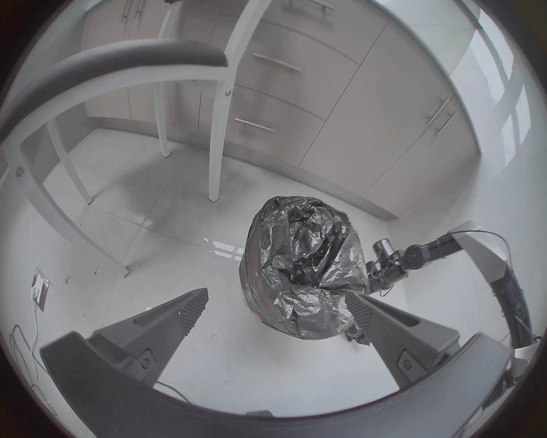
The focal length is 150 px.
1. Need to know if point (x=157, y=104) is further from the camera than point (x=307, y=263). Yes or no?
yes
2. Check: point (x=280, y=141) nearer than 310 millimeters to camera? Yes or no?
no
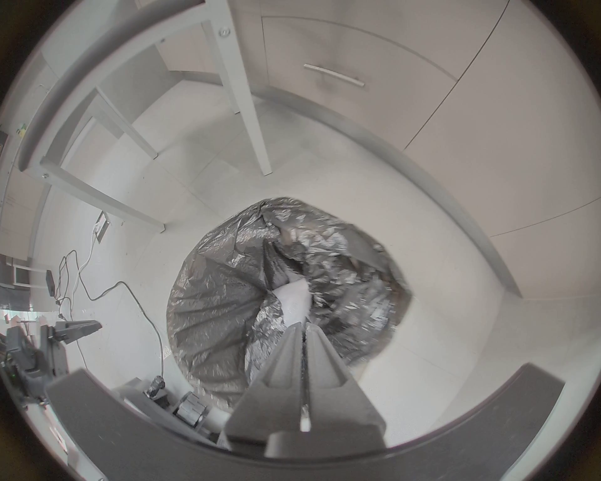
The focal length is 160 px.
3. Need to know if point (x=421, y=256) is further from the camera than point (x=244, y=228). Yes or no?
yes
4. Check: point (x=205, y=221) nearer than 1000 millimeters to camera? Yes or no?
yes
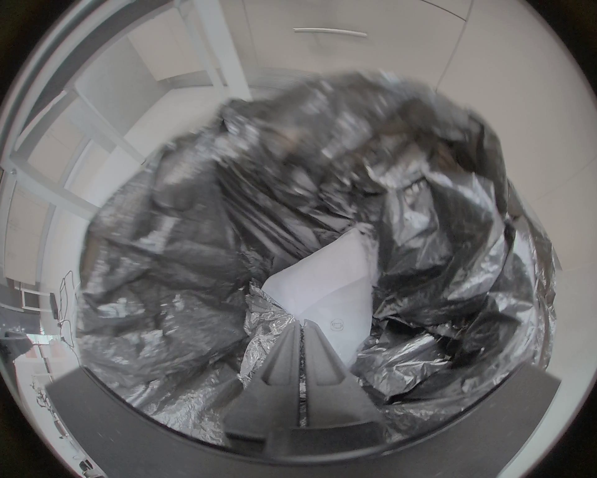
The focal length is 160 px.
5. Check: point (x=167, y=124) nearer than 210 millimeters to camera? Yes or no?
no
